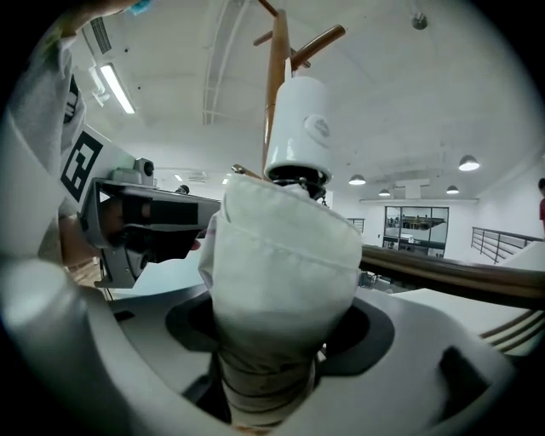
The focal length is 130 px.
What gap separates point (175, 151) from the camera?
2.841m

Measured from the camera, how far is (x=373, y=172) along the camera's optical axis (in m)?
4.261

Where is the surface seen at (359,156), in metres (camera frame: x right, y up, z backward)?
(2.903, 2.078, -3.646)

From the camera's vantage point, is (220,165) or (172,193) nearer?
(172,193)

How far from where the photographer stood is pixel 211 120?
2.736m

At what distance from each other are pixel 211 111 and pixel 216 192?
3.421m

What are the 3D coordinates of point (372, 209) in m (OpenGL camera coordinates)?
(4.900, 0.383, -5.489)

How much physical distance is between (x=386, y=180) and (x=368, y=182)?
2.710ft

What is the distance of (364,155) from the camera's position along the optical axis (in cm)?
352.2

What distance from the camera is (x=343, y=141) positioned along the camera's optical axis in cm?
323.9

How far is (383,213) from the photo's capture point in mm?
5117

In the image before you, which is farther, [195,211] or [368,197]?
[368,197]

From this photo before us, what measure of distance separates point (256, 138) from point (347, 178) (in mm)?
4153

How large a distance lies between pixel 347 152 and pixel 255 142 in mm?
2959

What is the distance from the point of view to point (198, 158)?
3.179 m

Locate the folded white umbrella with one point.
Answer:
(282, 256)

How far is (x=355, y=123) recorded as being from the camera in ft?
8.090

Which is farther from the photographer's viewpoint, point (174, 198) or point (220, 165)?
point (220, 165)
